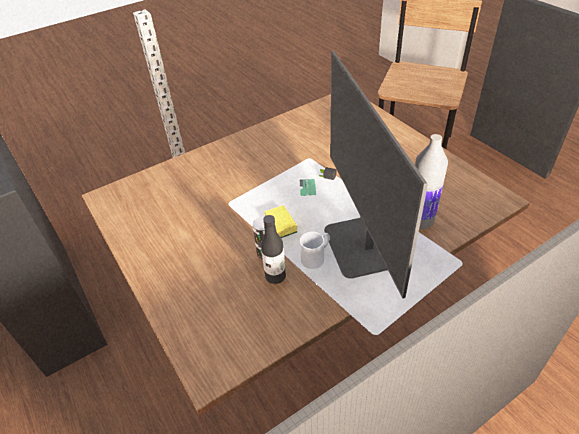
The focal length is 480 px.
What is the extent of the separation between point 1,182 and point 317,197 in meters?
1.011

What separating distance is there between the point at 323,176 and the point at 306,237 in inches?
13.80

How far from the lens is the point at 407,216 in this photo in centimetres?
101.7

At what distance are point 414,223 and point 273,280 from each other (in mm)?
501

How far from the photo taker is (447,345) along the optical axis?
960 mm

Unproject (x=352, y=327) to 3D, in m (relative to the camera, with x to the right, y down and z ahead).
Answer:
(0.280, 0.489, 2.139)

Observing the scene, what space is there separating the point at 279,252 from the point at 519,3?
6.721 ft

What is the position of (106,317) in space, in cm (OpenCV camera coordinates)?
(-84.8, 46.9, 224.1)

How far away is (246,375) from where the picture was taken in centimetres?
117.4

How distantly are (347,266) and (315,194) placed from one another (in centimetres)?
33.3

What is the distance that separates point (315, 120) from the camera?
1953 mm

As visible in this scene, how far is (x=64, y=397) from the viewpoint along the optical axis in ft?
6.470

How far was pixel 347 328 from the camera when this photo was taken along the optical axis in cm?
213.8

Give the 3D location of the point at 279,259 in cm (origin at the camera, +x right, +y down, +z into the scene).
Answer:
(-2.8, 11.4, 130.3)

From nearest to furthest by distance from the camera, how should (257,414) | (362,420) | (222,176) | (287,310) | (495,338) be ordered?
(362,420), (495,338), (287,310), (222,176), (257,414)

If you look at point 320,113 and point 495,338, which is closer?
point 495,338

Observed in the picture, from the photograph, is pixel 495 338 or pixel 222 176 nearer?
pixel 495 338

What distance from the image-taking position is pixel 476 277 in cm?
230.0

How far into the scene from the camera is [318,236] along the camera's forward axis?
1386 millimetres

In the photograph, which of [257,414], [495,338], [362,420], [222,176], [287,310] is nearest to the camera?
[362,420]

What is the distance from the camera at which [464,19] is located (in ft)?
8.549

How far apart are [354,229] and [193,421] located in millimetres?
1022
